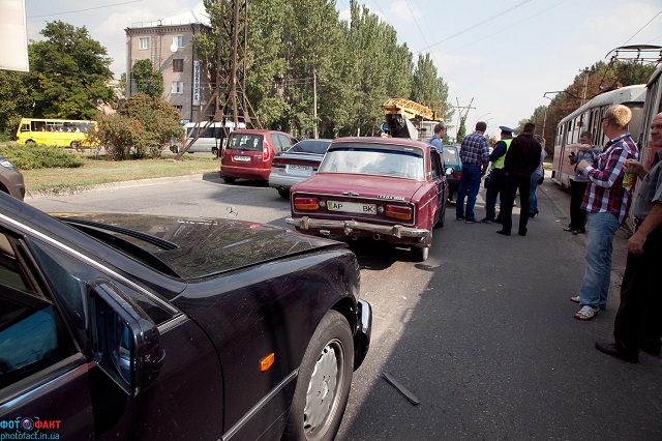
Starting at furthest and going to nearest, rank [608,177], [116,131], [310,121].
[310,121], [116,131], [608,177]

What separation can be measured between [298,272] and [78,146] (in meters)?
27.9

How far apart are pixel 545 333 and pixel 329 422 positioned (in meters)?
2.58

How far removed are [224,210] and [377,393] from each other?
699 cm

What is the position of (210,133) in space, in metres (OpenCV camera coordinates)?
(-8.43, -6.12, 31.36)

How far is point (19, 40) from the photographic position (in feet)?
25.5

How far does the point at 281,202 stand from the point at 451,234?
14.8 ft

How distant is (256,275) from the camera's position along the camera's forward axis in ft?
6.14

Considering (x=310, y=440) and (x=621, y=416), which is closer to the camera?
(x=310, y=440)

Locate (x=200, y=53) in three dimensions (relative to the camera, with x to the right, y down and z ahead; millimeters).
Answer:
(-12172, -15540, 41688)

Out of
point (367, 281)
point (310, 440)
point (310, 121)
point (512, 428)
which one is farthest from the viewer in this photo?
point (310, 121)

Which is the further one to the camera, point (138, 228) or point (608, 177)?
point (608, 177)

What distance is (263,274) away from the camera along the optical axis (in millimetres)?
1906

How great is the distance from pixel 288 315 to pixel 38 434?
1.03m

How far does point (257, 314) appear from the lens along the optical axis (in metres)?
1.77

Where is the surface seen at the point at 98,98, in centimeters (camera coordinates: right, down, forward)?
(-2657, -1391, 5128)

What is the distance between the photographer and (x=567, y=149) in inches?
682

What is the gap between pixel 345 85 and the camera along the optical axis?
149 feet

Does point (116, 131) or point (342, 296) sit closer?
point (342, 296)

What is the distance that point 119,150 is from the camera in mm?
19219

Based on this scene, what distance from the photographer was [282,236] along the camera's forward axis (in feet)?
8.82

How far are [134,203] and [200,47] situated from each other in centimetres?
3563

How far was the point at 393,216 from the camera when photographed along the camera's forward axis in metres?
5.35
